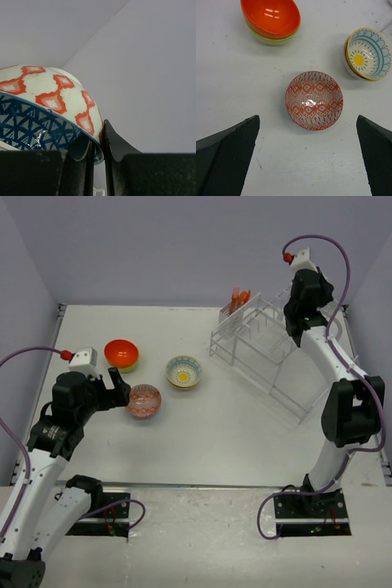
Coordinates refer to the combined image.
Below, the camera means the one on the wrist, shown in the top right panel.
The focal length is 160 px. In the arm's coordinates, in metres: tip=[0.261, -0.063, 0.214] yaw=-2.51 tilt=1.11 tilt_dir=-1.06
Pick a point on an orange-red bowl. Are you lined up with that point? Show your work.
Orange-red bowl: at (270, 16)
Going straight down, the gripper lands at: (286, 134)
Offset right in the picture ≈ -0.049 m
Offset up in the picture ≈ 0.243 m
Picture right, in the arm's axes = (cos(yaw), sin(yaw)) = (cos(-2.51), sin(-2.51)) = (-0.807, -0.590)
Picture up, in the arm's axes = (-sin(yaw), cos(yaw)) = (0.590, -0.807)
Move = offset right * picture right + offset up * picture up = -0.049 * (-0.807, -0.590) + 0.243 * (0.590, -0.807) = (0.183, -0.167) m
Target = tip + move = (0.261, -0.063) + (0.183, -0.167) = (0.444, -0.230) m
Length of the move = sqrt(0.183^2 + (-0.167)^2) = 0.248 m
Lined up (within 0.02 m)? 0.248 >= 0.02, so no
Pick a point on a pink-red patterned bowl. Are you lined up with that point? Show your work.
Pink-red patterned bowl: at (314, 100)
Going straight down, the gripper lands at: (286, 134)
Offset right in the picture ≈ 0.056 m
Offset up in the picture ≈ 0.074 m
Picture right, in the arm's axes = (cos(yaw), sin(yaw)) = (cos(-2.51), sin(-2.51)) = (-0.807, -0.590)
Picture up, in the arm's axes = (-sin(yaw), cos(yaw)) = (0.590, -0.807)
Move = offset right * picture right + offset up * picture up = 0.056 * (-0.807, -0.590) + 0.074 * (0.590, -0.807) = (-0.002, -0.093) m
Target = tip + move = (0.261, -0.063) + (-0.002, -0.093) = (0.259, -0.156) m
Length of the move = sqrt((-0.002)^2 + (-0.093)^2) = 0.093 m
Lined up (within 0.02 m)? 0.093 >= 0.02, so no
